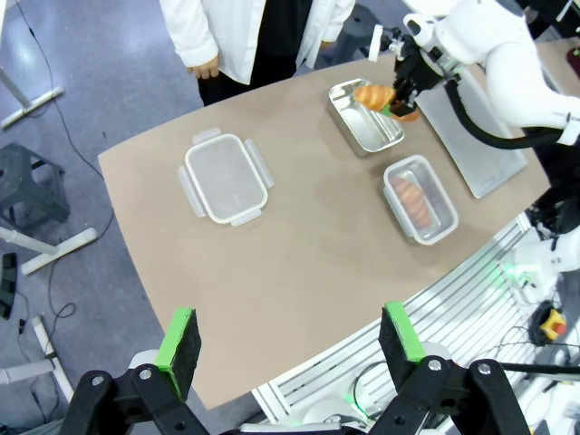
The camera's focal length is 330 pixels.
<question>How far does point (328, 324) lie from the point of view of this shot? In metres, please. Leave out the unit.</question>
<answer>0.641</answer>
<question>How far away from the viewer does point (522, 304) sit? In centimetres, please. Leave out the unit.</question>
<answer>87.2</answer>
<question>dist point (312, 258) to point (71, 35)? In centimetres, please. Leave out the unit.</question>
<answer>236.0</answer>
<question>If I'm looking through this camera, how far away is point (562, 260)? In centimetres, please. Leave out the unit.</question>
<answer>71.3</answer>
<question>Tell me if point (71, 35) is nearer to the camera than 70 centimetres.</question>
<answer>No</answer>
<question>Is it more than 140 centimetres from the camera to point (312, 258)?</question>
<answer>No</answer>
